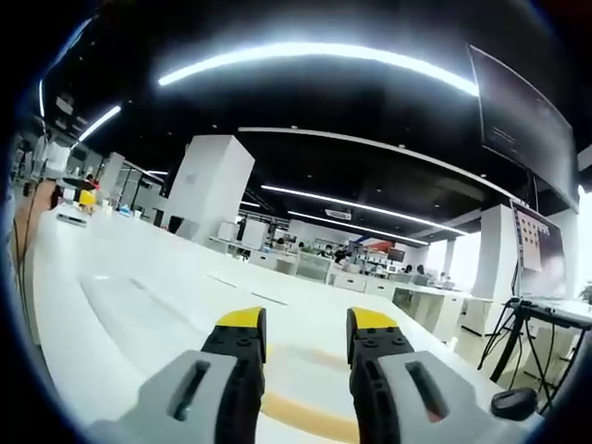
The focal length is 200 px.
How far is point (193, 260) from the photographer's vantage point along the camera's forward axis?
0.73 meters

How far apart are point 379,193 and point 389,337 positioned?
15.373ft

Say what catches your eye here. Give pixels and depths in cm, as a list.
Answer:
- pale lid [306, 385]: 18.1 cm

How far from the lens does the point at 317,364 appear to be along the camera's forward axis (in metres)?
0.24

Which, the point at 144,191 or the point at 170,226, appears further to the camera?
the point at 144,191

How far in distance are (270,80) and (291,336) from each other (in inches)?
113.98

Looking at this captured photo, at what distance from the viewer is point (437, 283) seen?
13.406ft

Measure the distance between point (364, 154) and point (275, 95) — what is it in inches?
71.97

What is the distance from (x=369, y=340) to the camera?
7.1cm

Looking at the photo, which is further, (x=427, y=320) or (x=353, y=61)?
(x=427, y=320)

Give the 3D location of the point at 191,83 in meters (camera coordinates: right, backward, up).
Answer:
(-1.865, -2.148, 2.302)

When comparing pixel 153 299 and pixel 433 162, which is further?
pixel 433 162

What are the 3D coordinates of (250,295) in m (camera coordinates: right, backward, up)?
(-0.160, -0.527, -0.204)

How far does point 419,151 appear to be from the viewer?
106.83 inches

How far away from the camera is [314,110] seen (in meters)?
2.58

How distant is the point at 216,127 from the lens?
3273 mm

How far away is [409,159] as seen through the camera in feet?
9.72

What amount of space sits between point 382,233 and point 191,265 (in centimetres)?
511.9
